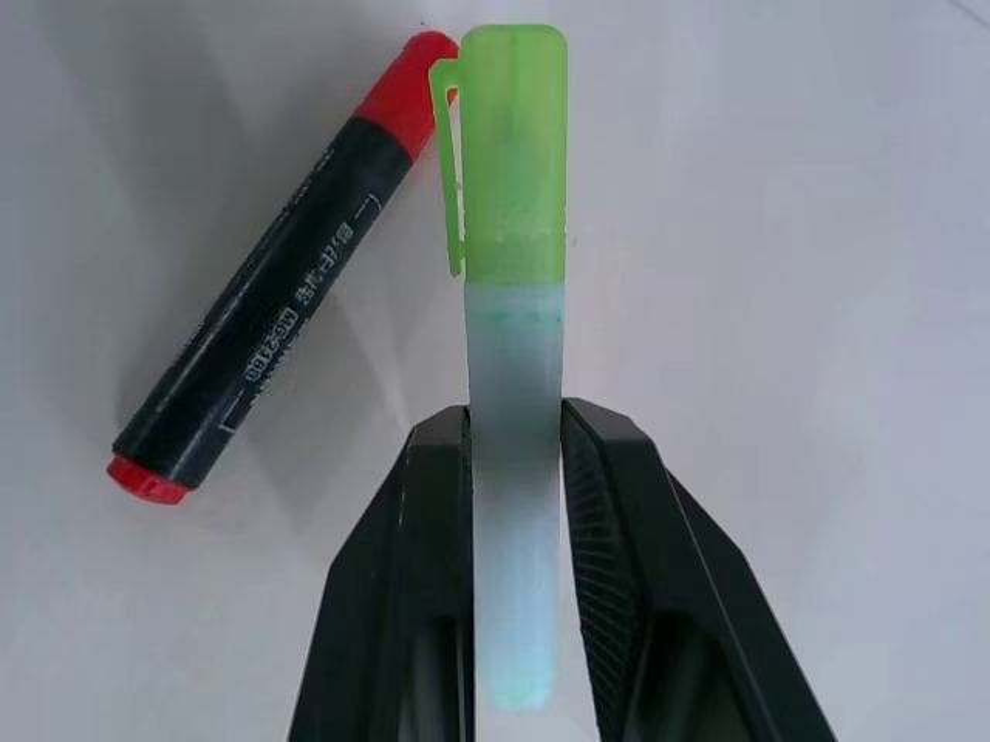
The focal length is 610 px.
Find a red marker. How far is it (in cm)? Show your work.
Position in the image: (274, 354)
Edges: (257, 242), (327, 292)
Apparent size = sqrt((327 - 257)^2 + (292 - 242)^2) = 86 px
Real size: about 1.8 cm
Depth = focal length * real size / apparent size = 610 * 1.8 / 86 = 12.8 cm
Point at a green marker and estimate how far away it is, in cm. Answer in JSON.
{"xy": [511, 232], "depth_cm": 8.8}
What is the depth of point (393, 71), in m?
0.137
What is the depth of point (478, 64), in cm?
8.3
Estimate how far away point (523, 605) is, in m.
0.106
